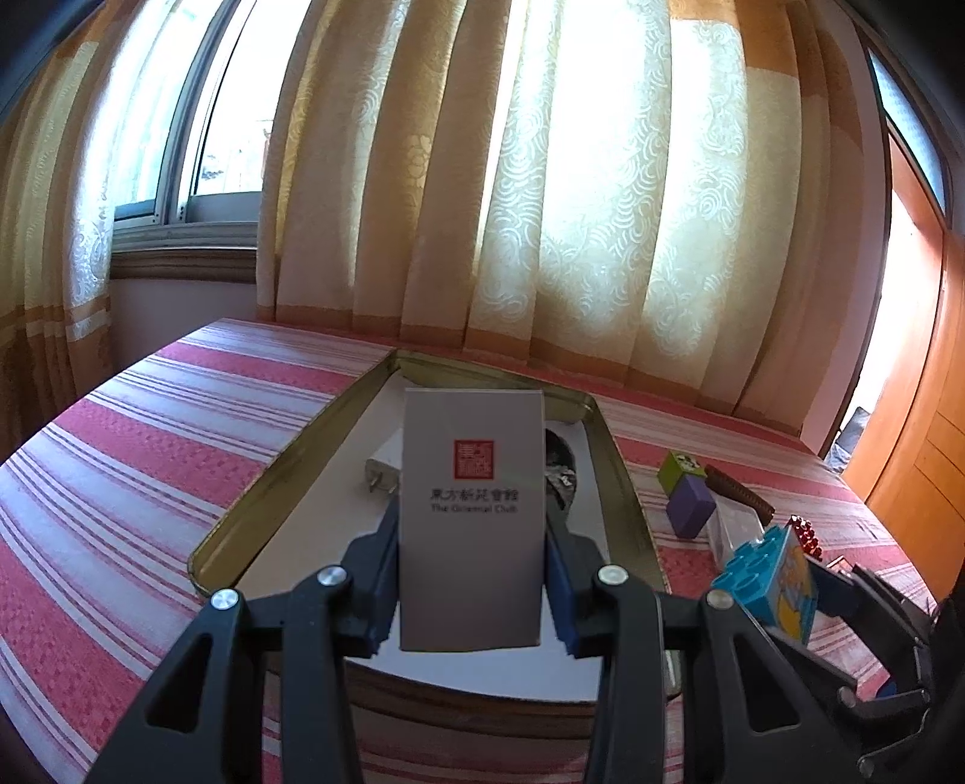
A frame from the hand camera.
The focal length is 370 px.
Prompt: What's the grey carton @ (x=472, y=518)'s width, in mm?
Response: 39 mm.

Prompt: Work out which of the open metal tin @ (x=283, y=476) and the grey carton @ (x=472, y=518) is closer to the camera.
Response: The grey carton.

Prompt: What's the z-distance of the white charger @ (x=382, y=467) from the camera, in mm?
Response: 221 mm.

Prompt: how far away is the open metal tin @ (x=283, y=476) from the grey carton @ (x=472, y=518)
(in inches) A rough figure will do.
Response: 5 in.

